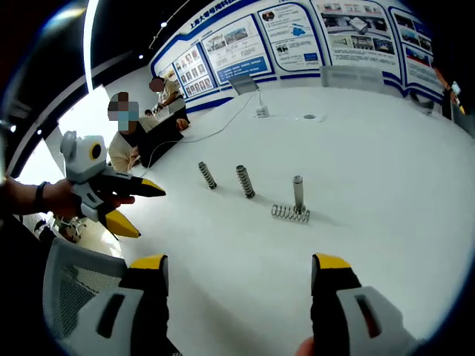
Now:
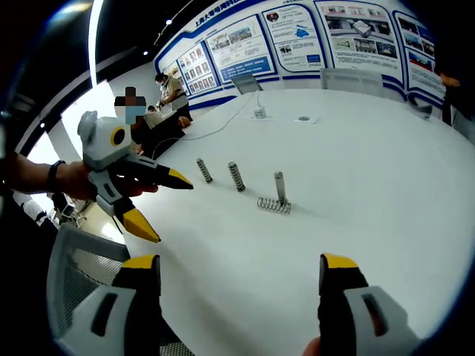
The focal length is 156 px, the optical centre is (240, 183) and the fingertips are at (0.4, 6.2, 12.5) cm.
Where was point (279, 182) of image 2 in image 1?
[298, 188]
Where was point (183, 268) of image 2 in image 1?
[190, 276]
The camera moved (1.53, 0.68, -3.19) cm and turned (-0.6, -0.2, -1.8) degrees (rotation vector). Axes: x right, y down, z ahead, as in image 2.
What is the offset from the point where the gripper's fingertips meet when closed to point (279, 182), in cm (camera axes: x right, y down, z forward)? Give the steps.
Same point in image 1: (298, 188)
Lens distortion: too large to triangulate
Depth ≈ 20.3 cm
Right of the camera = (x − centre x) × depth ÷ focal length = (279 − 240) × 20.3 ÷ 156 = 5.1 cm
Down from the camera = (y − centre y) × depth ÷ focal length = (182 − 183) × 20.3 ÷ 156 = -0.1 cm
Offset = (right, down, depth) − fingertips = (5.1, -0.1, 20.3) − (0.4, 6.2, 12.5) = (4.7, -6.3, 7.8) cm
If I closed now, would that point be between the fingertips? no
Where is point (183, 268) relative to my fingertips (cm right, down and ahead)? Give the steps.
Same point in image 1: (190, 276)
Lens distortion: too large to triangulate
Depth ≈ 19.2 cm
Right of the camera ≈ -8.2 cm
Down from the camera ≈ 12.2 cm
Offset = (right, down, depth) − fingertips = (-8.2, 12.2, 19.2) − (0.4, 6.2, 12.5) = (-8.6, 6.0, 6.7) cm
If I closed now, would that point be between the fingertips? no
